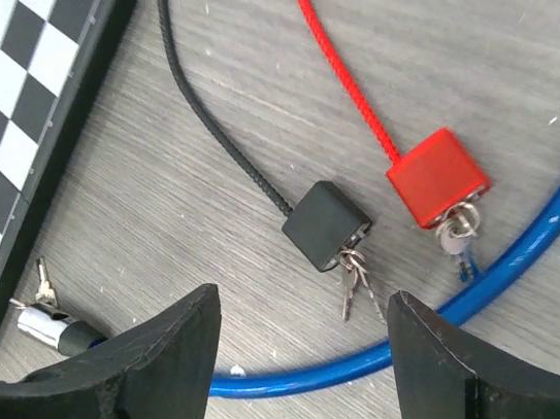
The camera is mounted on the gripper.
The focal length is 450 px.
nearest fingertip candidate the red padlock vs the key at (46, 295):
The red padlock
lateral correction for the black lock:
Right 0.4 inches
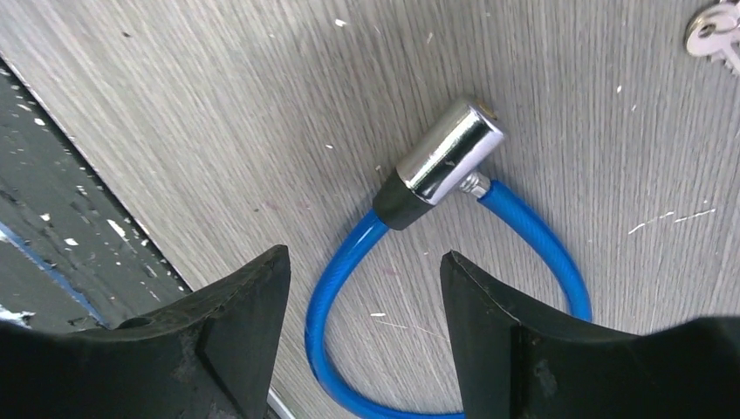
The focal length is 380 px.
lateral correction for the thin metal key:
Right 5.0 inches
